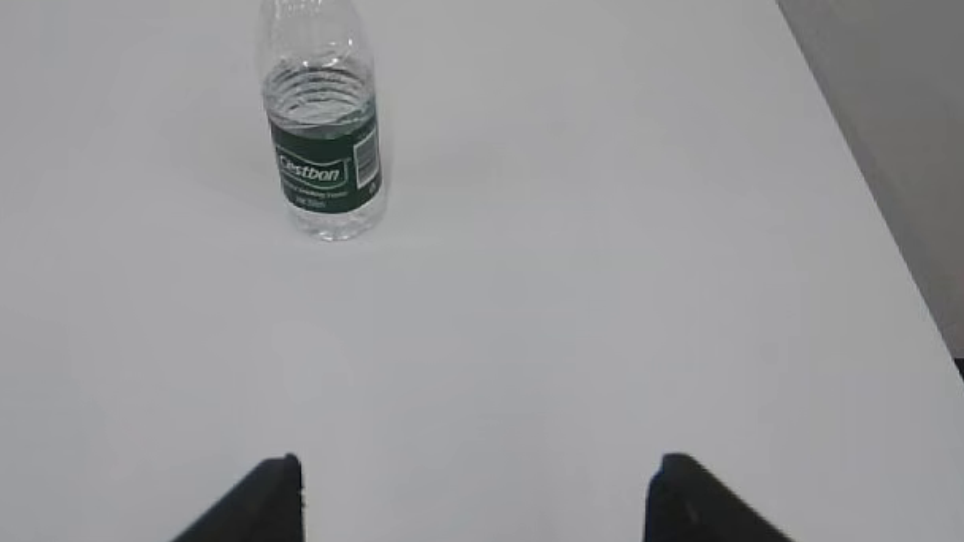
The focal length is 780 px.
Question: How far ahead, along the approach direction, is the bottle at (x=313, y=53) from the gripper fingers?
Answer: 29.8 cm

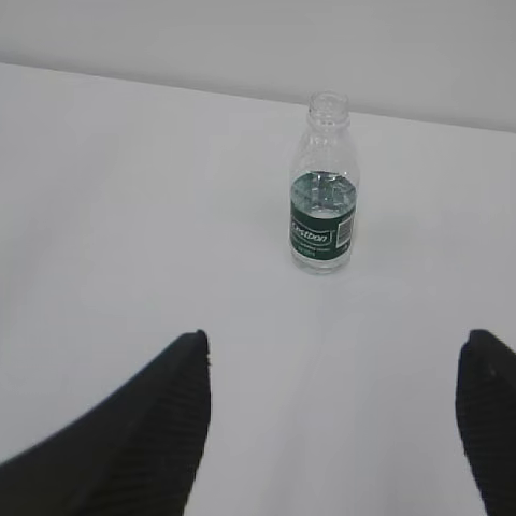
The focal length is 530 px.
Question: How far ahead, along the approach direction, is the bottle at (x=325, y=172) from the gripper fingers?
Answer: 29.8 cm

